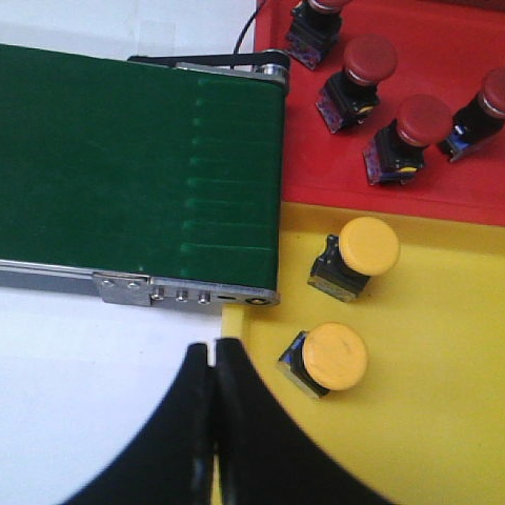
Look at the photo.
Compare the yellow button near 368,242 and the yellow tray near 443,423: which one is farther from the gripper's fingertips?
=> The yellow tray
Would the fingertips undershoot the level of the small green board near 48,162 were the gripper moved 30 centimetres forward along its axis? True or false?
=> False
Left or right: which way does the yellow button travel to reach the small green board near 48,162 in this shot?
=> Left
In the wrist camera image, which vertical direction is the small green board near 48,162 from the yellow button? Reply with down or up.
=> Up
